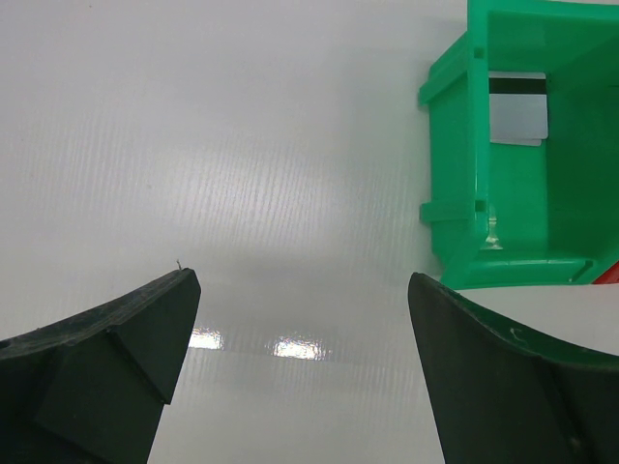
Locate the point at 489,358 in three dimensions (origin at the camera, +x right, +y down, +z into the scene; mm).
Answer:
(37, 26, 79)

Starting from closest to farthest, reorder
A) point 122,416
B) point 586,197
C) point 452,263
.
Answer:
1. point 122,416
2. point 452,263
3. point 586,197

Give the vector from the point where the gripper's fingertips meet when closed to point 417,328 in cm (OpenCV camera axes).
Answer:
(4.2, 1.7, -1.5)

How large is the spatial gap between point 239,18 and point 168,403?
0.869 ft

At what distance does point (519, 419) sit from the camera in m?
0.067

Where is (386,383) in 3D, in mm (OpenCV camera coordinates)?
(56, 113, 289)

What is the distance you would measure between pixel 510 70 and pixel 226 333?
0.969 feet

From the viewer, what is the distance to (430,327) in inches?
4.68

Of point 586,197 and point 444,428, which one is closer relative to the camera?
point 444,428

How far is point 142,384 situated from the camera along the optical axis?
102 millimetres

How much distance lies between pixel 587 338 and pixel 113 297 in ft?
1.228

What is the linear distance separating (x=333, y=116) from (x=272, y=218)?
90mm

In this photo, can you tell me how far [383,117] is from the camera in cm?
29.0

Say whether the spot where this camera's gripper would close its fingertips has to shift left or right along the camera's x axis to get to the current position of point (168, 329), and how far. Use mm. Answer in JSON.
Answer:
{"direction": "left", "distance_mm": 41}

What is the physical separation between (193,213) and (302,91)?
120mm

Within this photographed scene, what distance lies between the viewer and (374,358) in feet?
0.945

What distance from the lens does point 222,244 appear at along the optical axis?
0.274m

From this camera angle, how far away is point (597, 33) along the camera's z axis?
9.52 inches

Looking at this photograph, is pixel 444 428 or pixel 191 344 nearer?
pixel 444 428

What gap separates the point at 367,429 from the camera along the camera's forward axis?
0.942 ft

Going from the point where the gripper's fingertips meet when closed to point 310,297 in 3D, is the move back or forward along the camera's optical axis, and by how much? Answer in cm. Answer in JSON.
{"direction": "forward", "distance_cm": 13.3}

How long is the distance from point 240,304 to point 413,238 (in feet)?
0.458

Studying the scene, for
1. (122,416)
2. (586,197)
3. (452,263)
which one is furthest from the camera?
(586,197)

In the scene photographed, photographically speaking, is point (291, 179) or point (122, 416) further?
point (291, 179)

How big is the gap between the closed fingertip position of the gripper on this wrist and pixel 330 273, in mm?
136

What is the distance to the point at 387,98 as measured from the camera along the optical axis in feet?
0.952

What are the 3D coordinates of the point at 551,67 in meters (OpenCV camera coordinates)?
(0.183, -0.130, 0.287)
